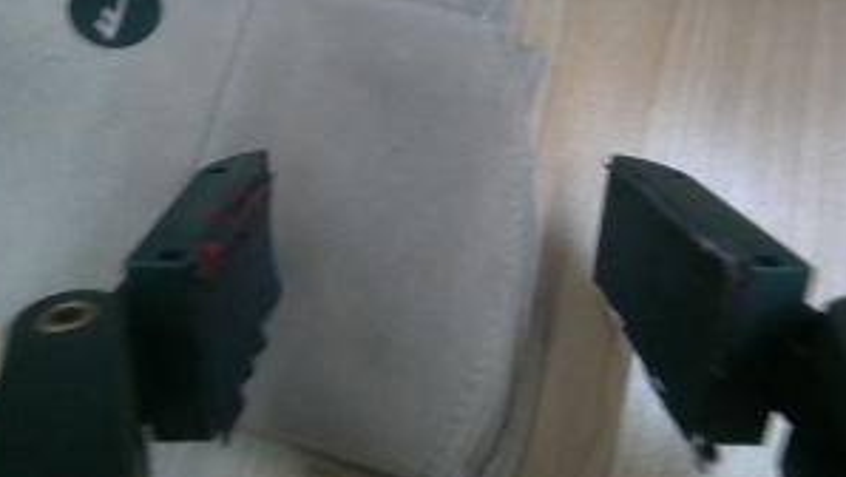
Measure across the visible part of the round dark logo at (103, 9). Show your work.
Real span ≈ 1.5 cm
Edges: (72, 9), (160, 9)
Span in the image = 160 - 72 = 88 px
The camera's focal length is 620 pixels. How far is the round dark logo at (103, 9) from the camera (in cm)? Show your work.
Distance from the camera = focal length · real span / span in the image = 620 · 1.5 / 88 = 10.6 cm
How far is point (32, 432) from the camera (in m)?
0.050
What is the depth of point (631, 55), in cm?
12.7
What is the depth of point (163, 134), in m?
0.105
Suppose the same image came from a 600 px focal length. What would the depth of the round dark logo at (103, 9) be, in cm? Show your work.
Distance from the camera = focal length · real span / span in the image = 600 · 1.5 / 88 = 10.2 cm
